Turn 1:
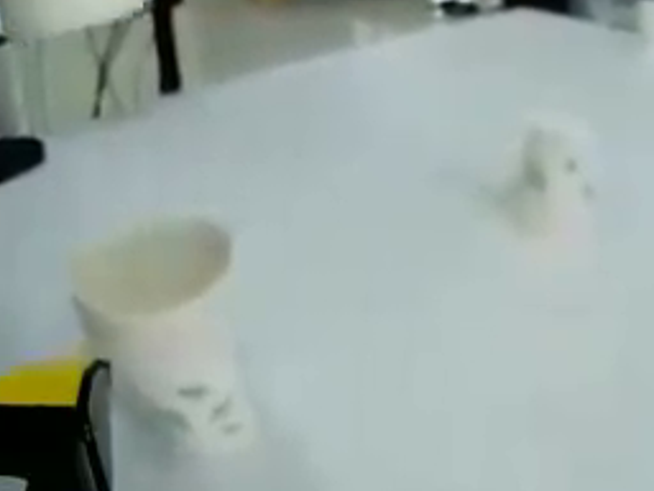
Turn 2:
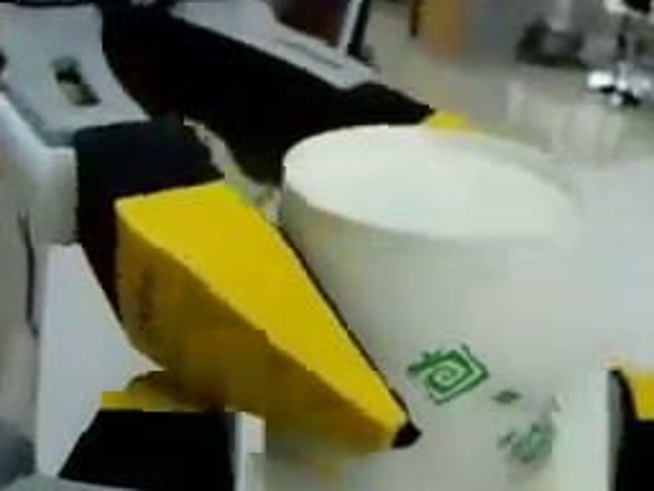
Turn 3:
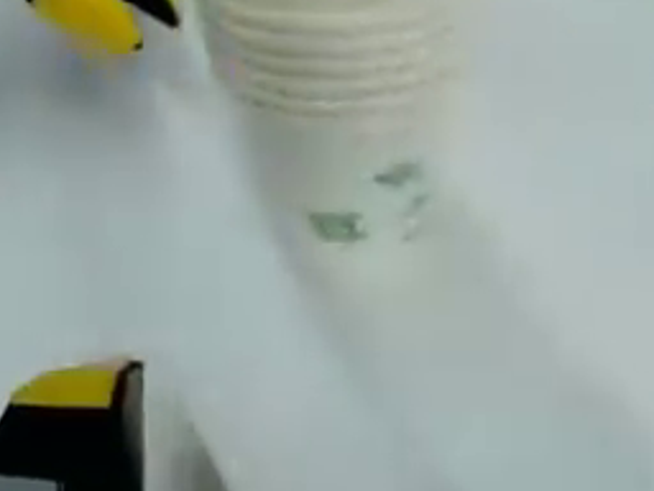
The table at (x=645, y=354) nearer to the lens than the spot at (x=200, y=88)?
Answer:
yes
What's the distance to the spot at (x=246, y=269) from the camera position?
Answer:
0.194 m
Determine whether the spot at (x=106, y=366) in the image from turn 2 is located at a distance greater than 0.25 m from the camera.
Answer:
yes
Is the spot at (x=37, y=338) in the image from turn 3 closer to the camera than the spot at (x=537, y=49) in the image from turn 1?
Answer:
yes
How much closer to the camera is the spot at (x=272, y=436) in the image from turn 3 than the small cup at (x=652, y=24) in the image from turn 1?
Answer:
0.586 m
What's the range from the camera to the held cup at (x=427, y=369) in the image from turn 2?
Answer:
0.079 m
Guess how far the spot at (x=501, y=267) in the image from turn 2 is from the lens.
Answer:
0.074 m
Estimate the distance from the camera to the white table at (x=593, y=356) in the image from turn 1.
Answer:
0.280 m
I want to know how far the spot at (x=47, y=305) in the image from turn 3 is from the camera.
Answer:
0.188 m
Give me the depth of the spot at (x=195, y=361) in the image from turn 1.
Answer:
0.206 m
